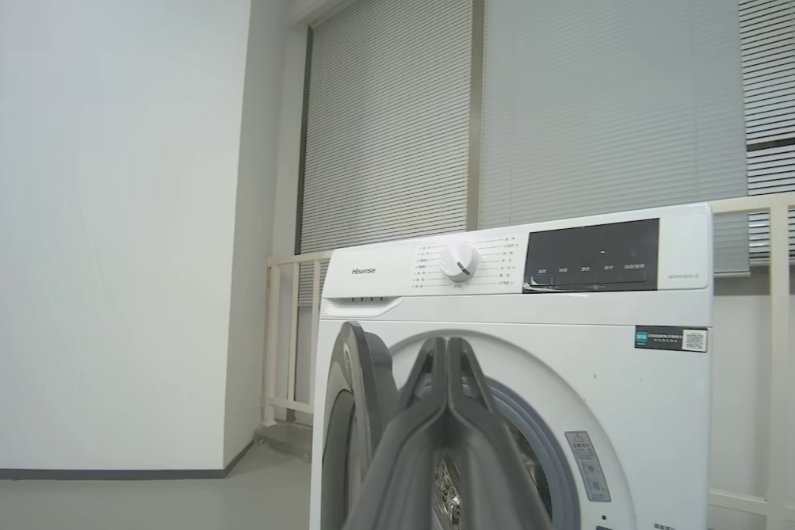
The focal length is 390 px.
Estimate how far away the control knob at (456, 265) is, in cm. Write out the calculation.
Physical size ≈ 5.4 cm
Endpoints: (447, 277), (473, 246)
Apparent size = sqrt((473 - 447)^2 + (277 - 246)^2) = 40 px
Distance from the camera = focal length * physical size / apparent size = 390 * 5.4 / 40 = 52.6 cm
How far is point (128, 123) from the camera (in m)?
1.524
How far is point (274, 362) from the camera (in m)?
1.912
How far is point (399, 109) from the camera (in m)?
1.628
